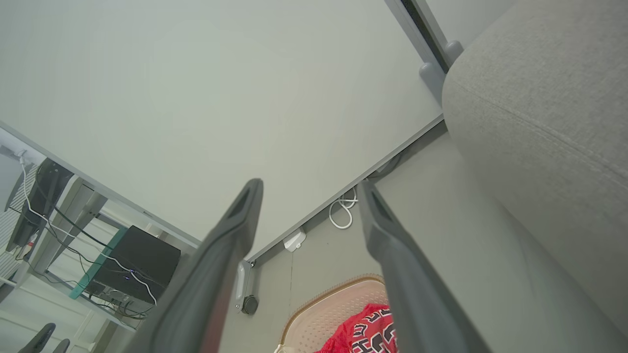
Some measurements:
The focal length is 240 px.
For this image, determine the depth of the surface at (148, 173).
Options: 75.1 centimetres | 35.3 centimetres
75.1 centimetres
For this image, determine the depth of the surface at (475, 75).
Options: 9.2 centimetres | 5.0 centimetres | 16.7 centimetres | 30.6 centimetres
30.6 centimetres
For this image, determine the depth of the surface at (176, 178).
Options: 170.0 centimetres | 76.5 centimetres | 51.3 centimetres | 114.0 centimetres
76.5 centimetres
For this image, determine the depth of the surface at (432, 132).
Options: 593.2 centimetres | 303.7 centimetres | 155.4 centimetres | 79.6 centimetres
79.6 centimetres
